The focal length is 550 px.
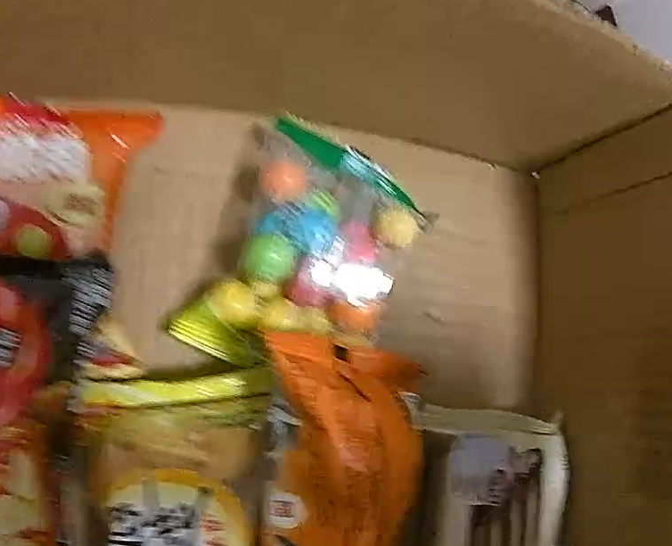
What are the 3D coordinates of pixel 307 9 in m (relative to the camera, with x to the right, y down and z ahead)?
(-0.010, -0.092, 0.173)

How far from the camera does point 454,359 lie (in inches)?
9.39

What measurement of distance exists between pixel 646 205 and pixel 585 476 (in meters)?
0.12

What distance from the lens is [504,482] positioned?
0.20 m

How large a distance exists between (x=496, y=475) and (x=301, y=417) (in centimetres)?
8.5

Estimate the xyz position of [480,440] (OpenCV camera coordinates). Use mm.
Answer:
(56, 63, 199)

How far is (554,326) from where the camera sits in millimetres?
250

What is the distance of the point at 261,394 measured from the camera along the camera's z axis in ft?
0.59

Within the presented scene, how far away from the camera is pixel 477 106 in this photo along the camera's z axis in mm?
227

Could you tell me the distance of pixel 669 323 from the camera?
0.634 ft

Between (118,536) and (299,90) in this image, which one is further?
(299,90)

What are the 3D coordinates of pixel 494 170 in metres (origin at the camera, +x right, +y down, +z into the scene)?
(0.078, -0.054, 0.267)

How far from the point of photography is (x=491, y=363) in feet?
0.81

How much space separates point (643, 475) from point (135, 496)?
0.19 meters

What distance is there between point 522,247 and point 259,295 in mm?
144

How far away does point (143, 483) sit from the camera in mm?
150

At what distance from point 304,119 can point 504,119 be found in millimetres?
88

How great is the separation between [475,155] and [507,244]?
0.05 metres

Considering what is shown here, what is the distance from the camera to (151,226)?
19.6 cm

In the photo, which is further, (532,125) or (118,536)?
(532,125)
